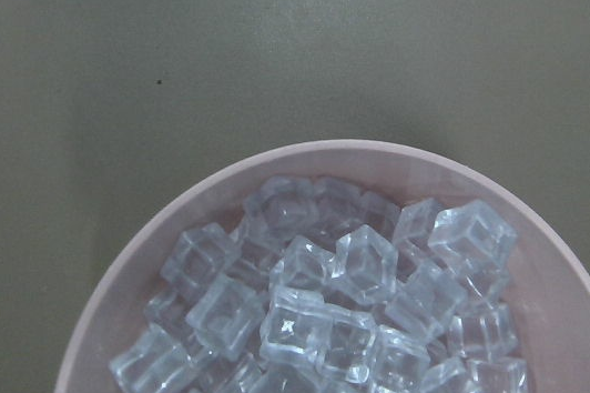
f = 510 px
For my lab report, what is the width of the ice at <366, 259>, in cm? Digits only.
=> 2.6
What's the depth of the ice at <366, 259> in this frame, in cm? Digits only.
=> 21.9
Estimate how far from the lens the pink bowl is. I need it in cm. Digits only.
=> 19.9
